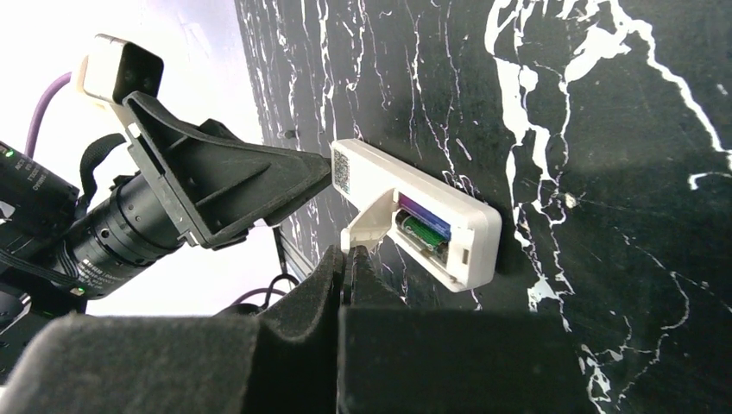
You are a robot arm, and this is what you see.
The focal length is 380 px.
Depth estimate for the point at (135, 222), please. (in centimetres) 24.8 centimeters
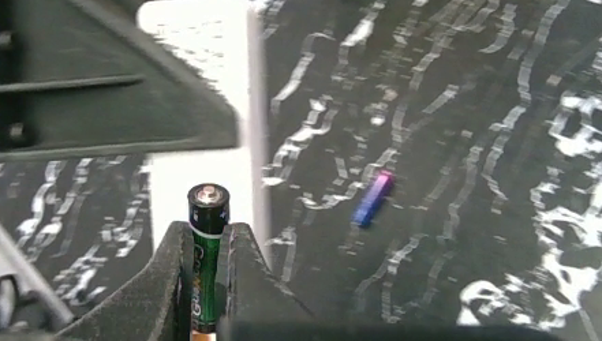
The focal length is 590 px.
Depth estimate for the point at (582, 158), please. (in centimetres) 37.6 centimeters
